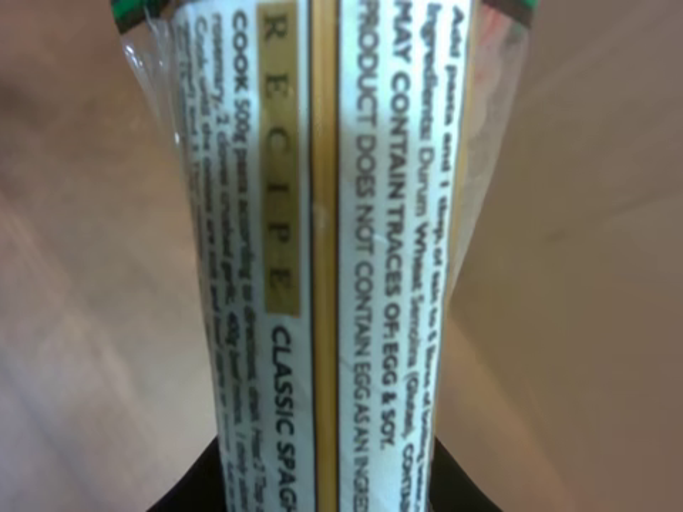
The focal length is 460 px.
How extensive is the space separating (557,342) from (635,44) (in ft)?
1.068

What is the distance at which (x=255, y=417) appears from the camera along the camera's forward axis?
2.40 inches

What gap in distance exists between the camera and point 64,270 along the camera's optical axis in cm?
42.6

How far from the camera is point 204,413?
44.3 centimetres

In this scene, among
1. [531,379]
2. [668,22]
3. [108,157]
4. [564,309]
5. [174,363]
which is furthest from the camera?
[531,379]

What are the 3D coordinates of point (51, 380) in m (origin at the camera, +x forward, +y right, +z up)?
(0.395, -0.252, -0.108)

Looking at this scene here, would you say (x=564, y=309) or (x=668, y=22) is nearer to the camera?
(x=668, y=22)

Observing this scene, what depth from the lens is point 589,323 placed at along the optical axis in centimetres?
50.2

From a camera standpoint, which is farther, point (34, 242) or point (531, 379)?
point (531, 379)

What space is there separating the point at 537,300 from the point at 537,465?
0.775 feet

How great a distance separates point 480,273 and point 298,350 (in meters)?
0.549

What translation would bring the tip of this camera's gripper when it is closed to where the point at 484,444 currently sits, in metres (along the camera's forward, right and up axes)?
(0.487, 0.181, -0.203)

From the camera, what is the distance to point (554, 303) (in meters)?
0.522

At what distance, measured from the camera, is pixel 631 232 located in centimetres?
42.7

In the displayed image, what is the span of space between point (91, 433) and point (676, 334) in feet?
1.785

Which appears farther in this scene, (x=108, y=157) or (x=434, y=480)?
(x=108, y=157)

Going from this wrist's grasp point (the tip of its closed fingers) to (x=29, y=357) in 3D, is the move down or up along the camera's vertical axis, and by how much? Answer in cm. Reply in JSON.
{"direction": "down", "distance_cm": 5.3}

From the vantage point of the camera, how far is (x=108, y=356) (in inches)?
16.57

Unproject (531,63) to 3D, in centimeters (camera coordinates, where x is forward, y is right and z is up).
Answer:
(41.9, 17.3, 17.5)

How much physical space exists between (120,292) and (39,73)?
25.1 centimetres

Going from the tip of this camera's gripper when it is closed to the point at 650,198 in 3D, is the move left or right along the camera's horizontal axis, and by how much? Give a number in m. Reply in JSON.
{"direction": "right", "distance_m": 0.270}

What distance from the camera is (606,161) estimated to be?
0.413 metres

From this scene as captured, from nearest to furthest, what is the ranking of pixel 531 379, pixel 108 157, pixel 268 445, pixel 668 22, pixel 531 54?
pixel 268 445 < pixel 668 22 < pixel 531 54 < pixel 108 157 < pixel 531 379

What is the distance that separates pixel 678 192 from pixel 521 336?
253 mm

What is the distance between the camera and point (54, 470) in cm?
37.6

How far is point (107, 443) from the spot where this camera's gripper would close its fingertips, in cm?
38.8

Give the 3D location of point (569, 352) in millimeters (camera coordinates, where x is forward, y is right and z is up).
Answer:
(538, 265, -112)
